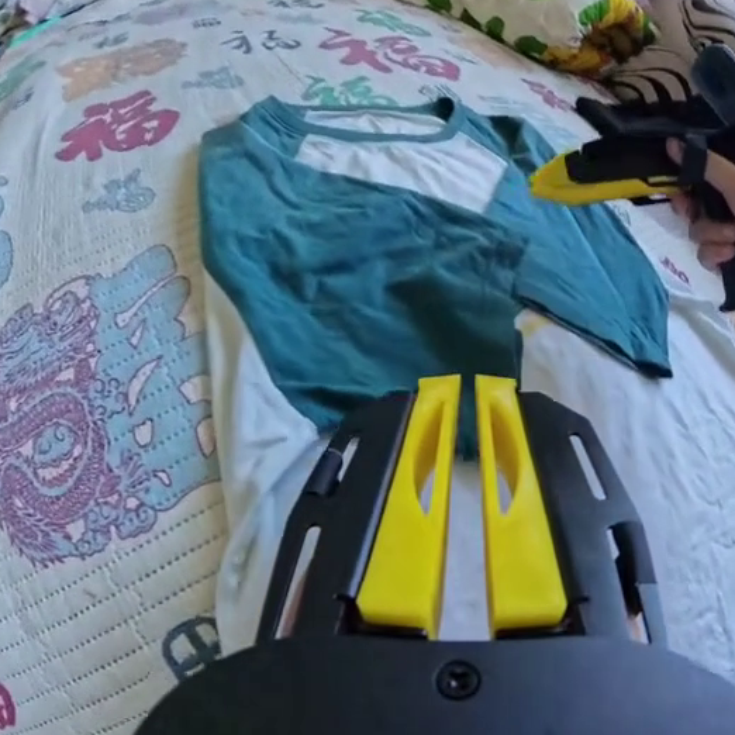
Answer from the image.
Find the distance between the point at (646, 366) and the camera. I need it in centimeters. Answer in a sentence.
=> The camera sees the point at (646, 366) at a depth of 25.2 centimeters.
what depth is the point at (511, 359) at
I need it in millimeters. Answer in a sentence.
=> The point at (511, 359) appears at a camera distance of 226 millimeters.
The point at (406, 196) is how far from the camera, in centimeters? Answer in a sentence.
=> The estimated depth of the point at (406, 196) from the camera is 28.6 centimeters.
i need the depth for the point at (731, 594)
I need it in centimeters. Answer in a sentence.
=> The point at (731, 594) appears at a camera distance of 17.0 centimeters.
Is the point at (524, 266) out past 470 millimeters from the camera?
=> no
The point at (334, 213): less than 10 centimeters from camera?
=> no
